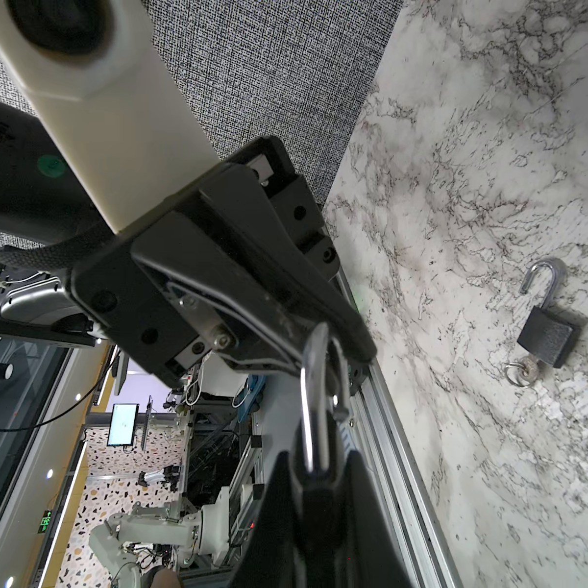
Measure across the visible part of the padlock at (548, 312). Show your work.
Actual size ~ 6.9 cm
Endpoints: (546, 363), (552, 258)
Size in pixels = sqrt((552 - 546)**2 + (363 - 258)**2) = 105 px
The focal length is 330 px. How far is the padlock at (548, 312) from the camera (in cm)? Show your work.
Distance = focal length * actual size / size in pixels = 330 * 6.9 / 105 = 21.7 cm
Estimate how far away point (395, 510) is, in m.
0.342
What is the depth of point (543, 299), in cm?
23.1
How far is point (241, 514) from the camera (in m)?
0.808
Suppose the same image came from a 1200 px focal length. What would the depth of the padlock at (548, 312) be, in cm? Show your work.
Distance = focal length * actual size / size in pixels = 1200 * 6.9 / 105 = 78.9 cm
